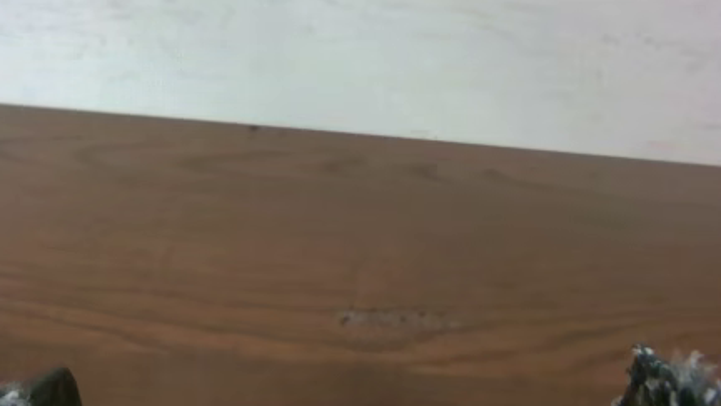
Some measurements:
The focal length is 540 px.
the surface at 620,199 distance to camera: 548 mm
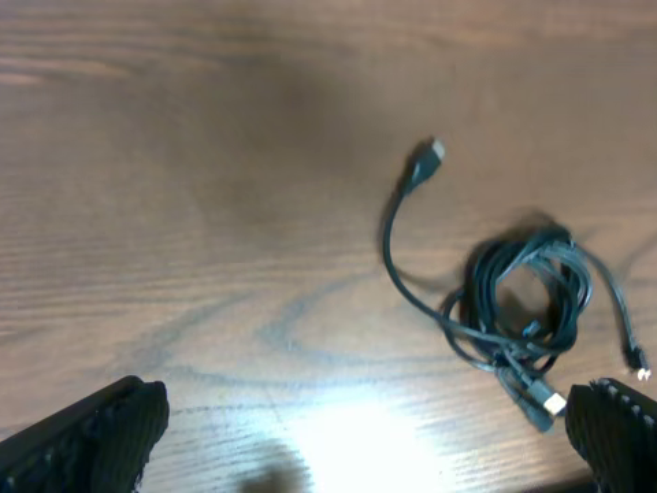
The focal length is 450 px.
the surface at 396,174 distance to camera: 366 mm
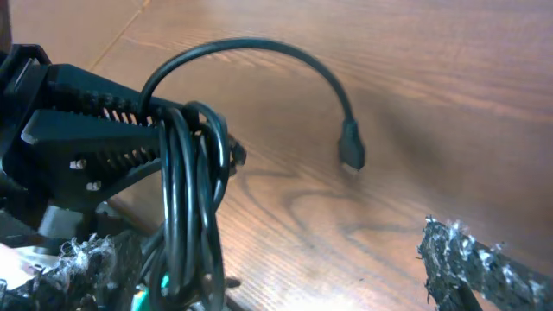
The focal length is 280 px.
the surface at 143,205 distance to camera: 535 mm
